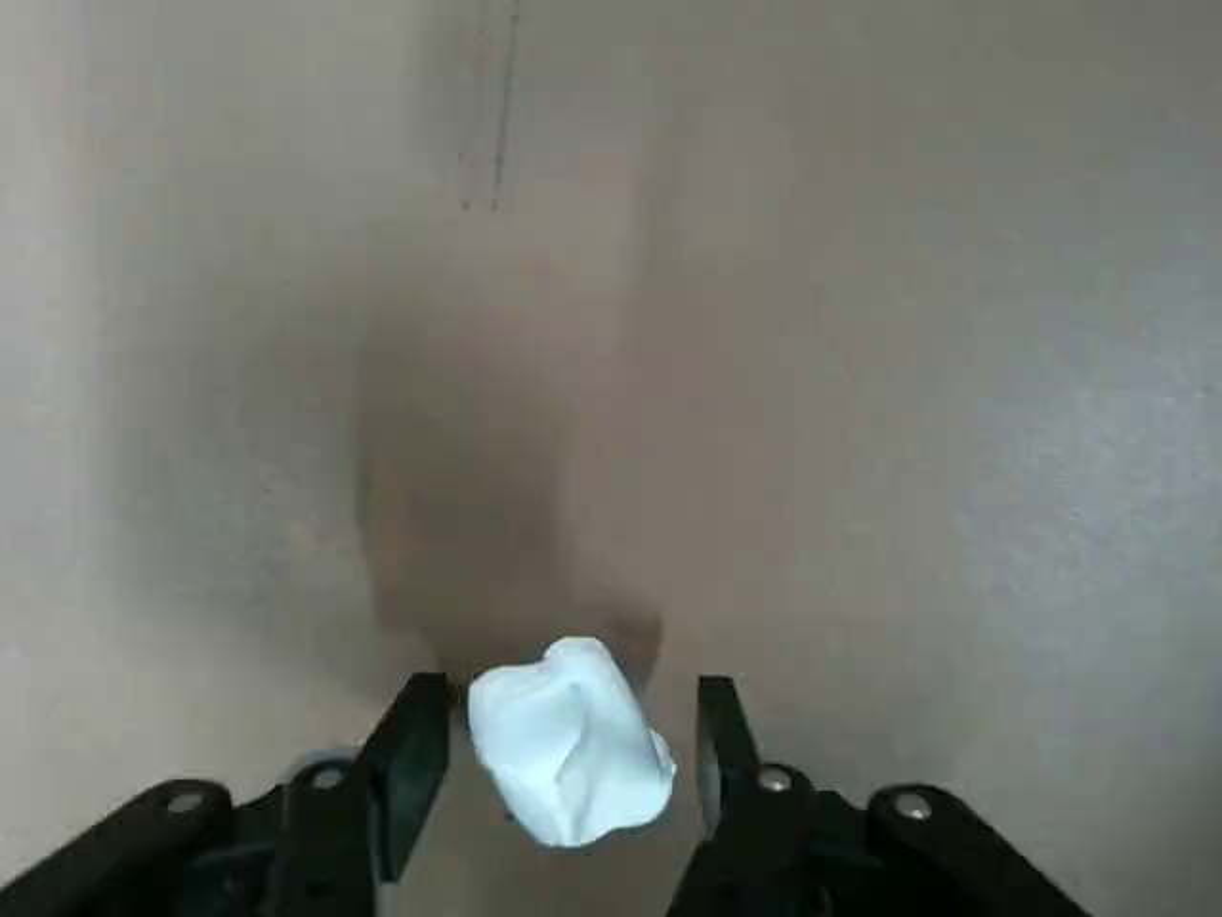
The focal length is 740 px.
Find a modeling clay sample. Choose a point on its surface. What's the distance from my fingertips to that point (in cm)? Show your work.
Where the fingertips would meet: pixel (575, 709), depth ~ 15.6 cm
Modeling clay sample: pixel (571, 740), depth ~ 13.8 cm
Forward = object depth - fingertip depth = 13.8 - 15.6 = -1.8 cm
Right of the fingertips ~ 0.0 cm
Down from the fingertips ~ 0.0 cm
Distance = sqrt(forward**2 + right**2 + down**2) = sqrt((-1.8)**2 + 0.0**2 + 0.0**2) = 1.8 cm
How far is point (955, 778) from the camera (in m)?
0.18
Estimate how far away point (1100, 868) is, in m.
0.19
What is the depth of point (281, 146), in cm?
12.5
